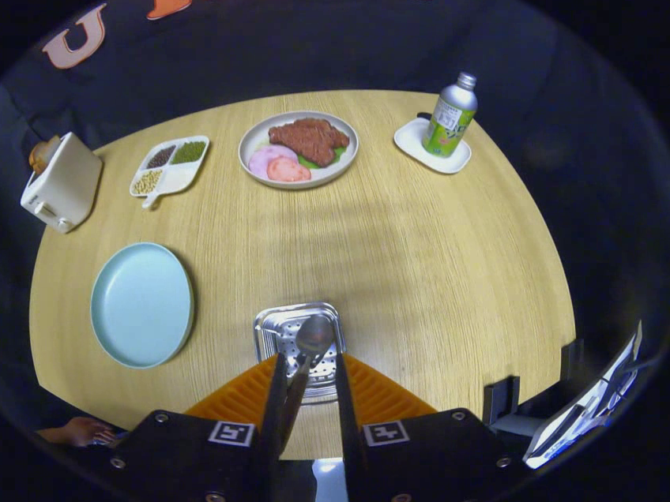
[request] What distance is the wooden table near (432,275) from the camera at (mm)? Leave out the unit.
[reply] 316
[request] Camera-to-bottle near (450,116) range (mm)? Leave out the unit.
[reply] 306
[request] does the pale blue plate near (141,305) sit closer to the lens than the small white tray near (416,145) does
Return a boolean.
[reply] True
